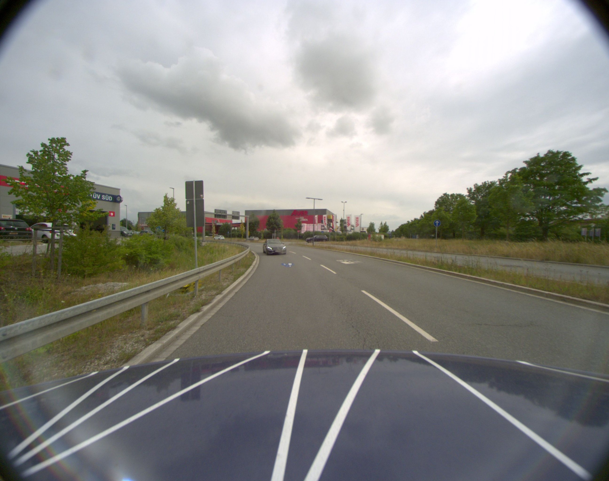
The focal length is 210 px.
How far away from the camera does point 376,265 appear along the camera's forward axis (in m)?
11.3

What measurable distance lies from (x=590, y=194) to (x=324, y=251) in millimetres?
28964

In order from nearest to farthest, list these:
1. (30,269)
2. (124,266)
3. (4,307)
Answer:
1. (4,307)
2. (30,269)
3. (124,266)

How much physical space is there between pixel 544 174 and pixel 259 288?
35446 mm

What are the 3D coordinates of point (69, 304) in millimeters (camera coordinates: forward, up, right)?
(6855, -1961, -7570)

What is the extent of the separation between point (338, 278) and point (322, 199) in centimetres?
2326

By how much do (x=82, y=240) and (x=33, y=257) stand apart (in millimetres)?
2974

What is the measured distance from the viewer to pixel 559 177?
24.2m

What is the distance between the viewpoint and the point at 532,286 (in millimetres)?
6130

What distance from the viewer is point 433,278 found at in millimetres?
7841

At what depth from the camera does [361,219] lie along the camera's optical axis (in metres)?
58.2

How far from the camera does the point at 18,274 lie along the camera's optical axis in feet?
25.6

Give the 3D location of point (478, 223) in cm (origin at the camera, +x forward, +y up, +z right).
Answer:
(4124, 384, 3332)

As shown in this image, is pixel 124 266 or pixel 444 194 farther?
pixel 444 194

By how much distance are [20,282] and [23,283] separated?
0.40 ft

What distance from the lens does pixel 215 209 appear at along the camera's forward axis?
5012 cm

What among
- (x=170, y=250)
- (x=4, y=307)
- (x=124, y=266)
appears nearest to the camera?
(x=4, y=307)

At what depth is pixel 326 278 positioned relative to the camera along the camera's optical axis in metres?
8.72

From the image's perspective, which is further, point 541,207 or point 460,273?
point 541,207

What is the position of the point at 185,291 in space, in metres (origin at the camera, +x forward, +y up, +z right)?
(4.94, -1.11, -2.77)

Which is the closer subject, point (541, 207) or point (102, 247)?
point (102, 247)

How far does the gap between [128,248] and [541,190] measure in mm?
40191

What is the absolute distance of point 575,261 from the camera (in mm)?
9755
